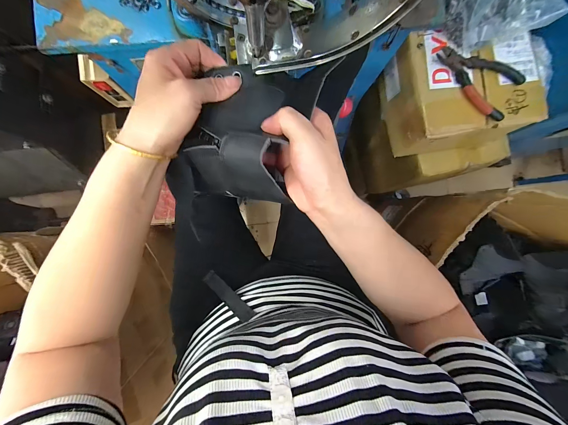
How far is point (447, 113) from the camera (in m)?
0.410
